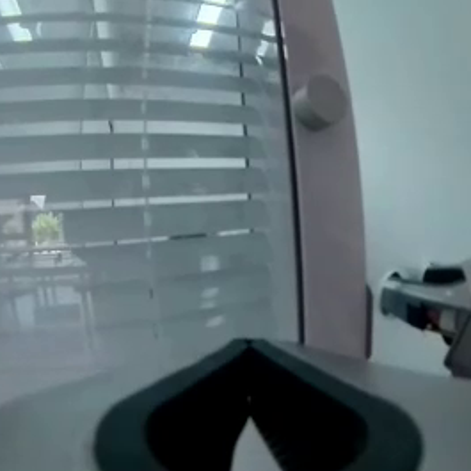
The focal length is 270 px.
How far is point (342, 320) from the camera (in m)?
0.163
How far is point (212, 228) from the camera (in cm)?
14.5
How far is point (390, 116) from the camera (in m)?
0.277
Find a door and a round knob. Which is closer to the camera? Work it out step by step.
Door: at (423, 114), depth ≈ 28.8 cm
Round knob: at (319, 100), depth ≈ 15.5 cm
Depths: 15.5 < 28.8
Closer to the camera: round knob
